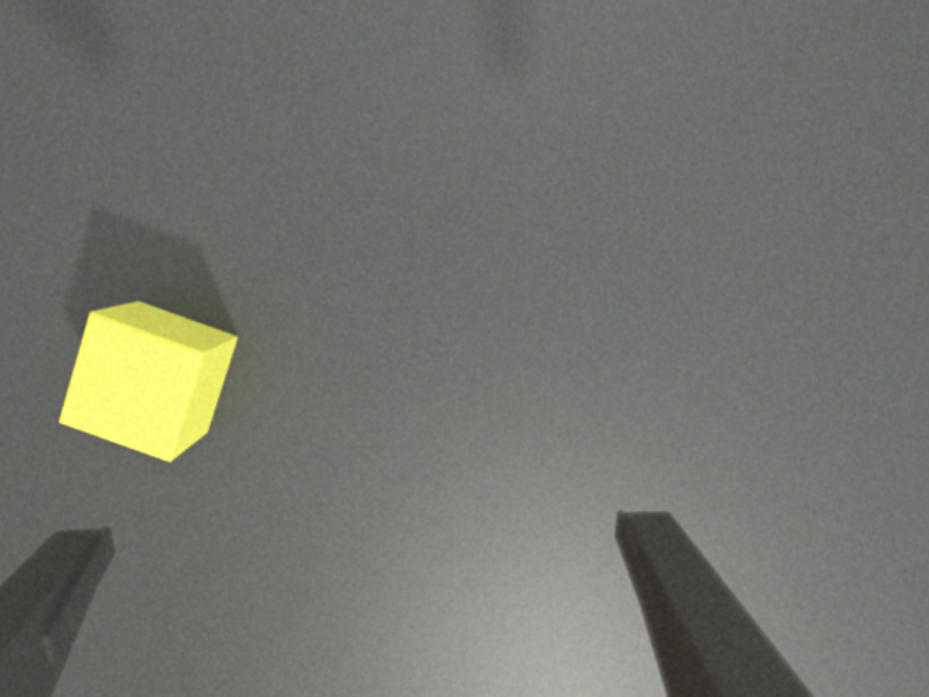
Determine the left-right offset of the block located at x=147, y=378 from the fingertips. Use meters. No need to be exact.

left by 0.05 m

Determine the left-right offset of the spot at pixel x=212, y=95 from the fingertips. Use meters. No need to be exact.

left by 0.04 m

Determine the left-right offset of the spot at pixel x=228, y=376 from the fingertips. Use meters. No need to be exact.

left by 0.04 m

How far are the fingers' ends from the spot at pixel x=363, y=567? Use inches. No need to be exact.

4 in

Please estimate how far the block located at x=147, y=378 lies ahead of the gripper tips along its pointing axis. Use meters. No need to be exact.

0.06 m

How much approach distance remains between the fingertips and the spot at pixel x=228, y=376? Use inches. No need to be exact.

3 in

